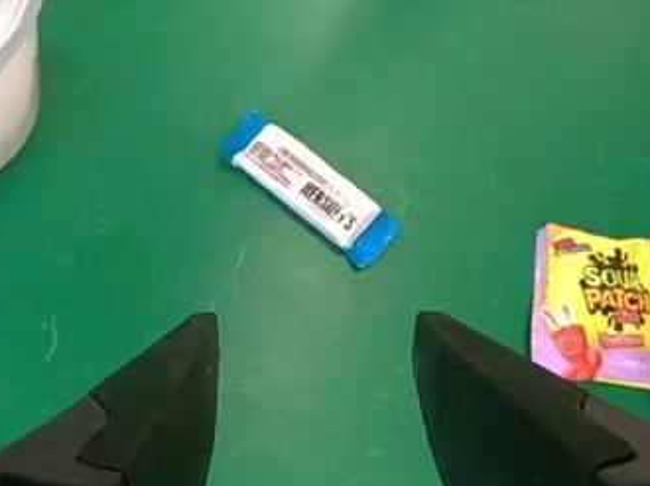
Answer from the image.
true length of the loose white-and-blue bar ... 9.5 cm.
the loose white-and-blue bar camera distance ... 31.3 cm.
